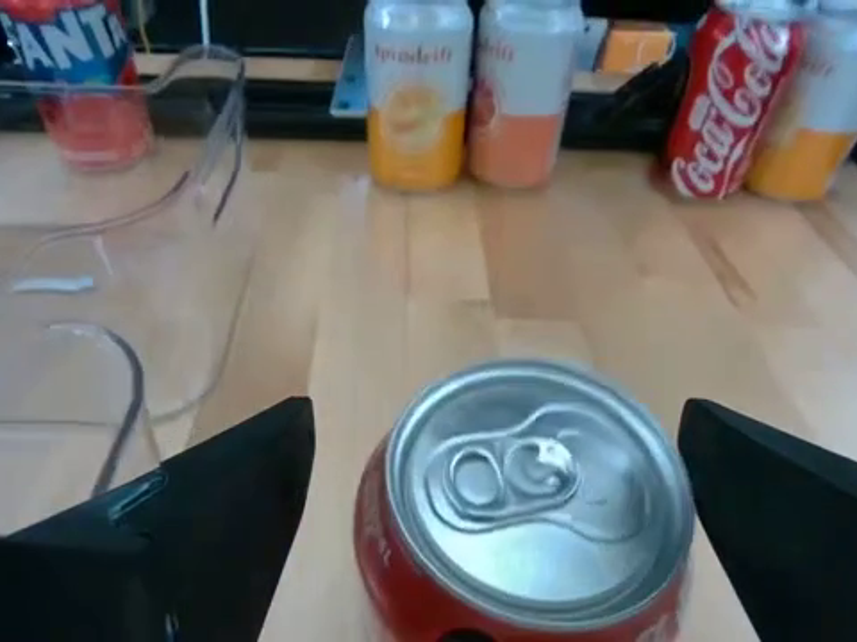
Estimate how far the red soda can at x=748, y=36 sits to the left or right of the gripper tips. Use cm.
Approximately 18.2 cm to the right.
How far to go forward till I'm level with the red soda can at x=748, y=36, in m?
0.286 m forward.
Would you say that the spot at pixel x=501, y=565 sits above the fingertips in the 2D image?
No.
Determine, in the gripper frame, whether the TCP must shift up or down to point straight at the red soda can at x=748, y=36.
Go up.
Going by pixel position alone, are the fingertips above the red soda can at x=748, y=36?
No.
